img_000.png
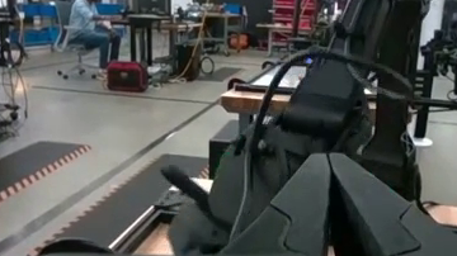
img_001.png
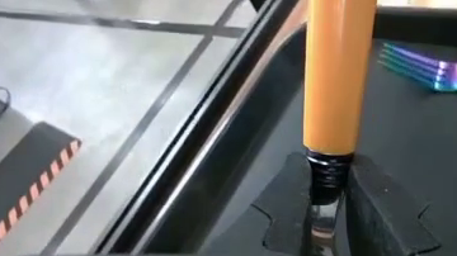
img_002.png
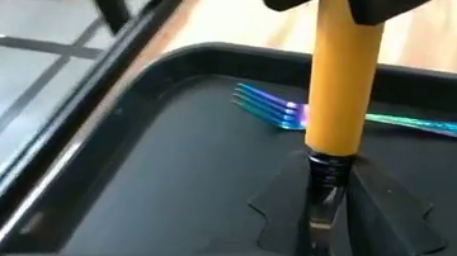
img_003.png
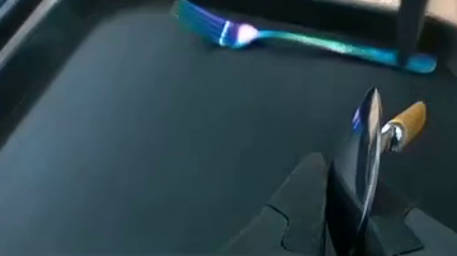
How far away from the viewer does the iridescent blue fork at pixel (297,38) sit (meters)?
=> Roughly 0.33 m.
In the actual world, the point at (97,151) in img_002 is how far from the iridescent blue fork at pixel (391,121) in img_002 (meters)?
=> Roughly 0.23 m.
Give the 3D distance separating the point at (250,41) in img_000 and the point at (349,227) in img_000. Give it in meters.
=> Roughly 6.05 m.
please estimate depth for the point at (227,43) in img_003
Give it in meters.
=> Roughly 0.33 m.
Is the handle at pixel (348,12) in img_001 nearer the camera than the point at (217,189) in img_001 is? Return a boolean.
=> True
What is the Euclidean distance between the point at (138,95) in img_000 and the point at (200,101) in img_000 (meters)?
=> Roughly 0.79 m.
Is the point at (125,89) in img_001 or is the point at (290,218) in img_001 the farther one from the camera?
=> The point at (125,89) in img_001.
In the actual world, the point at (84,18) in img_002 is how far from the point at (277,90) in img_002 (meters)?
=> Roughly 2.09 m.
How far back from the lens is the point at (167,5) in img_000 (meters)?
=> Roughly 5.69 m.
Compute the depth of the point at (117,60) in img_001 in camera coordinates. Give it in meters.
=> Roughly 2.44 m.
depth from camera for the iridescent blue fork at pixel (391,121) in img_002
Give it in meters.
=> Roughly 0.29 m.
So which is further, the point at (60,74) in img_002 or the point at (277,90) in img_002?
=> The point at (60,74) in img_002.
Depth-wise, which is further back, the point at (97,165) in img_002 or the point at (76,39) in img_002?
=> The point at (76,39) in img_002.
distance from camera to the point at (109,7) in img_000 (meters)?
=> Roughly 5.70 m.
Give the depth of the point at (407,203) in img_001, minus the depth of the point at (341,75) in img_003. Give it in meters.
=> -0.23 m.
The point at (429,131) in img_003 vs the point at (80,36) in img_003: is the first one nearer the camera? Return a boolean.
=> True
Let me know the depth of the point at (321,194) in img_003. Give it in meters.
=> Roughly 0.08 m.
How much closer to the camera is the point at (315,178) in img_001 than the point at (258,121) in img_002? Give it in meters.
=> 0.22 m.
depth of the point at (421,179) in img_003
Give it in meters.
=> Roughly 0.25 m.
